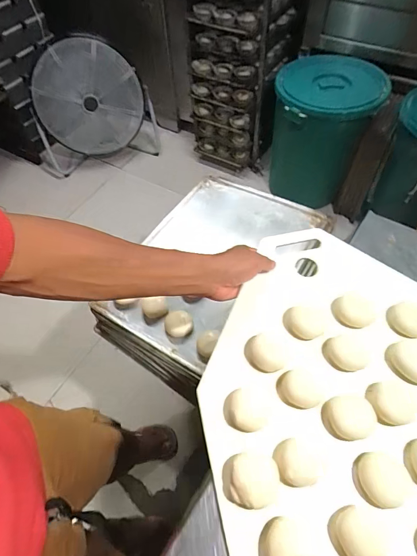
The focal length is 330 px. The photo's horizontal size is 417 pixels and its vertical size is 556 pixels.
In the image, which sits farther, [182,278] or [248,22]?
[248,22]

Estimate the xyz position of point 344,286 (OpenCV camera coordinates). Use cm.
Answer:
(20.1, 1.2, 48.9)

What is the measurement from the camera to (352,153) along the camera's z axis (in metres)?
1.416

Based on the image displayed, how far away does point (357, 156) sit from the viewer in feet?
4.643

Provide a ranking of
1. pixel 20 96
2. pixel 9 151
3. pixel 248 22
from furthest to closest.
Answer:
pixel 9 151 → pixel 20 96 → pixel 248 22

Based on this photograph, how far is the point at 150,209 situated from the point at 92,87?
0.711 m

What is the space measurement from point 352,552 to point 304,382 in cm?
16.2

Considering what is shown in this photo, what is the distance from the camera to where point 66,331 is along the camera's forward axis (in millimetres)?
1181

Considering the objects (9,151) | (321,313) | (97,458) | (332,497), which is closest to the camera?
(332,497)

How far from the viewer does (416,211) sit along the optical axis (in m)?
1.175

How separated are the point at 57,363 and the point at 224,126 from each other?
134.6cm

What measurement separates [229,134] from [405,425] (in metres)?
1.656

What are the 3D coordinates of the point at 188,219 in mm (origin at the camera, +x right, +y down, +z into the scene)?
(-50, -144, 805)

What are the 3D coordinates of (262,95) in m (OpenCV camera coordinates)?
(0.257, -0.871, 1.577)

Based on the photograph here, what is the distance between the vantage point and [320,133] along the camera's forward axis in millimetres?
1414

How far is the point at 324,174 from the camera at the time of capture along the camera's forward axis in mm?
1573

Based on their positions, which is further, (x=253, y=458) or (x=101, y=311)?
(x=101, y=311)

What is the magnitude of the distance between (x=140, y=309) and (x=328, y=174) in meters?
1.282

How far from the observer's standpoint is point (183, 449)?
1.092m

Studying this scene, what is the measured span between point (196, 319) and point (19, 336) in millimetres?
829

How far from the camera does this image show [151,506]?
39.83 inches

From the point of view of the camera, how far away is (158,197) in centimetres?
199.9
